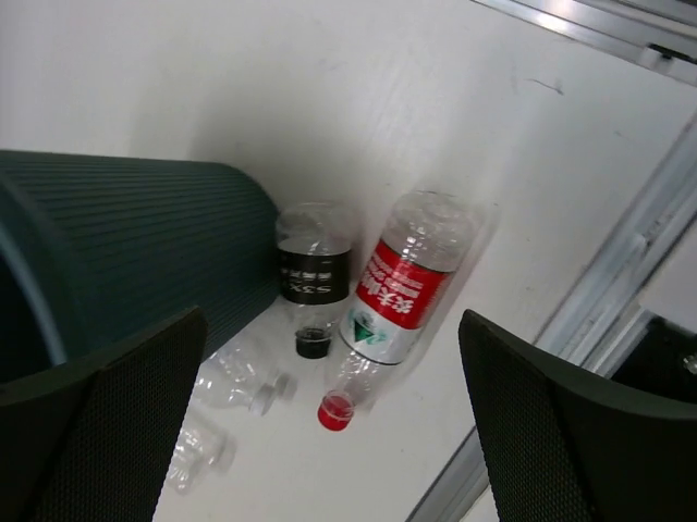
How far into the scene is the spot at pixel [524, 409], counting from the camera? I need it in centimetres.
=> 9.5 centimetres
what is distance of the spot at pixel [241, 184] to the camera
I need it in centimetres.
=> 38.8 centimetres
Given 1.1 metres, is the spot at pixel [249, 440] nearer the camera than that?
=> yes
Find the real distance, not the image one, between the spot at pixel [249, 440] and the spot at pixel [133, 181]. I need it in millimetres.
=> 342 millimetres
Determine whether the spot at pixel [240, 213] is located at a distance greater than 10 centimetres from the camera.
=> yes
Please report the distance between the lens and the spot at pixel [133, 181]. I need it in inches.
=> 11.0 inches
